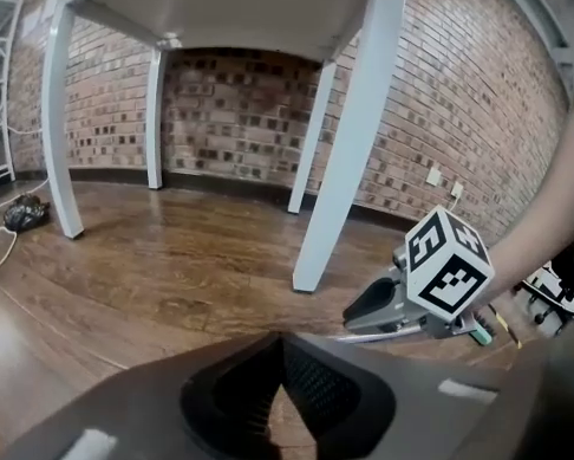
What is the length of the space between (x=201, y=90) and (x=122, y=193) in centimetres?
63.0

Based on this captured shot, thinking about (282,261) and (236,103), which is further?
(236,103)

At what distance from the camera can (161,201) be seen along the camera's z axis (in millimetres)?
686

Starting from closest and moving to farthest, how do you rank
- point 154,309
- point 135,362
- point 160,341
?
point 135,362 → point 160,341 → point 154,309

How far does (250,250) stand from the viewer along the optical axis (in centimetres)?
51.9

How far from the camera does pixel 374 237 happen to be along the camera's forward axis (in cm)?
83.3

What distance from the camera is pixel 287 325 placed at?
1.052 feet

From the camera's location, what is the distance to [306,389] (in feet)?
0.234

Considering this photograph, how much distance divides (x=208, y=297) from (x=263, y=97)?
0.823 meters

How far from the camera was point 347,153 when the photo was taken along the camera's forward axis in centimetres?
26.9

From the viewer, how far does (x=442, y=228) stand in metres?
0.135

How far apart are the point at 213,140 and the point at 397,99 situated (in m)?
0.922

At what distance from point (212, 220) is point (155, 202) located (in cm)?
31.0

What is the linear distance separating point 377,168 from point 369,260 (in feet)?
1.739

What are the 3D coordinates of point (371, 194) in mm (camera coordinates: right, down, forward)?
(464, -199, 930)

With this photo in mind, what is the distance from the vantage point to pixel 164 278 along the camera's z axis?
345mm

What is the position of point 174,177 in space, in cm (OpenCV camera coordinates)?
(-59.0, -28.4, 82.5)

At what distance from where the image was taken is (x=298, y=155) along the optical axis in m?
0.828

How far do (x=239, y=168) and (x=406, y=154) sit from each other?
0.884m

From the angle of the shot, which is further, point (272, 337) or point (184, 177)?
point (184, 177)

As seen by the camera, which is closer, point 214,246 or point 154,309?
point 154,309

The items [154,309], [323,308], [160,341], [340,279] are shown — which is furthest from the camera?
[340,279]

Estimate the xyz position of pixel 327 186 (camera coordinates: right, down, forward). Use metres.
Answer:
(0.071, -0.077, 0.306)
